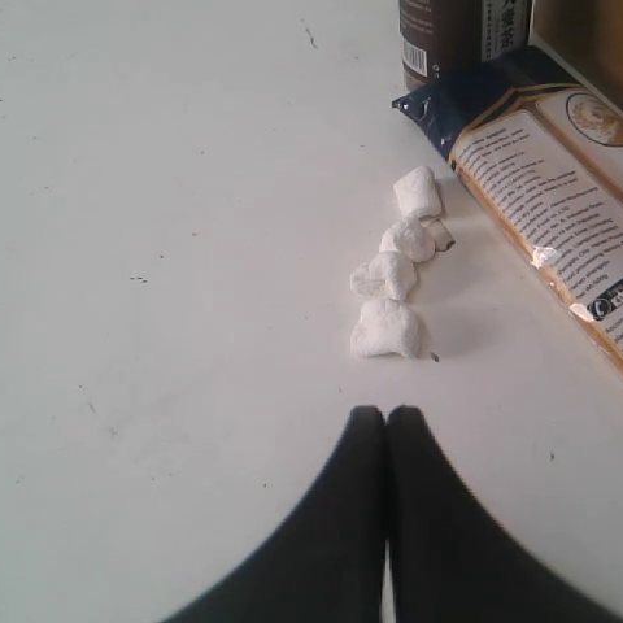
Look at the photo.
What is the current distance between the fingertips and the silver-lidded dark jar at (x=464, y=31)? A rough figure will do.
27 centimetres
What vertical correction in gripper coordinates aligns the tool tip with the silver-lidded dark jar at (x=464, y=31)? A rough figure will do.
up by 8 centimetres
